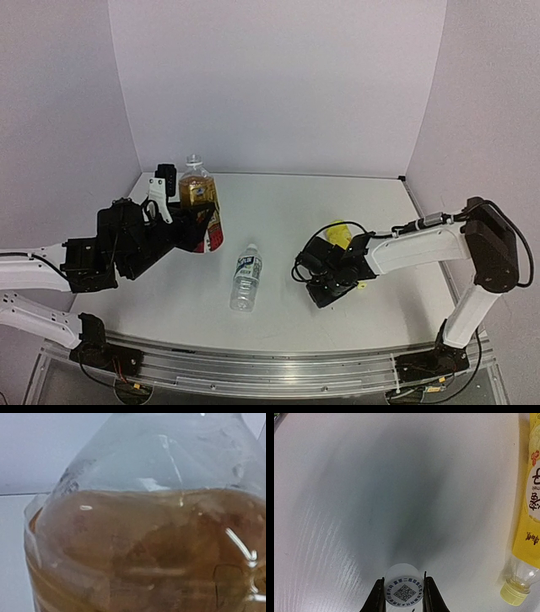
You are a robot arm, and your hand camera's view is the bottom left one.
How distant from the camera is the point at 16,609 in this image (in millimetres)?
399

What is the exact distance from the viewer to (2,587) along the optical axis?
1.389 ft

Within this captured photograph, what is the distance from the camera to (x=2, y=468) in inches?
24.01

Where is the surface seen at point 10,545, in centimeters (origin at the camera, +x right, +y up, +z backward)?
(-23.7, -6.5, -50.5)

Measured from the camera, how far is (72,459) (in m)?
0.667

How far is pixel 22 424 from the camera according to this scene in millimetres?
566

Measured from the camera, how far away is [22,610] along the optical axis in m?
0.401

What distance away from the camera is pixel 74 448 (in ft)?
2.139

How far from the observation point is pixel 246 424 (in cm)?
80.2

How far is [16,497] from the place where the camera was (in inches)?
24.64
